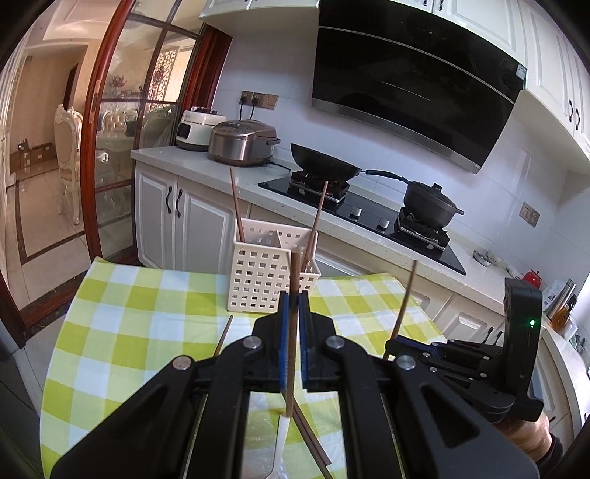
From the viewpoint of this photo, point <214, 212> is 0.83 meters away.
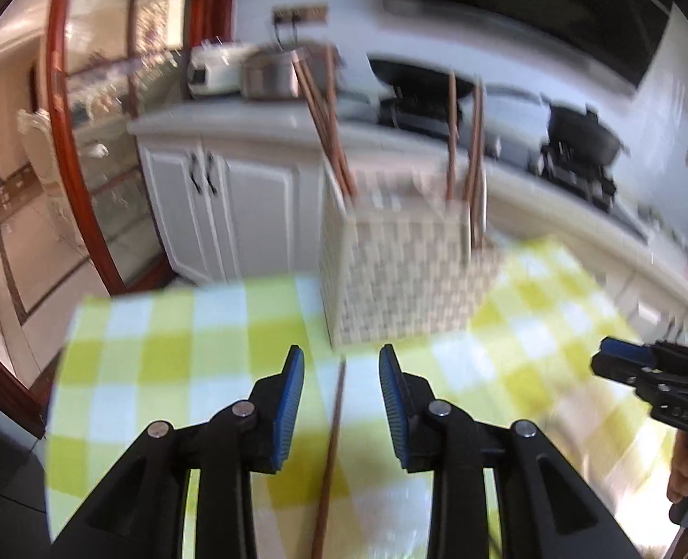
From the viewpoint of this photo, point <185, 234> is 0.96 meters away.
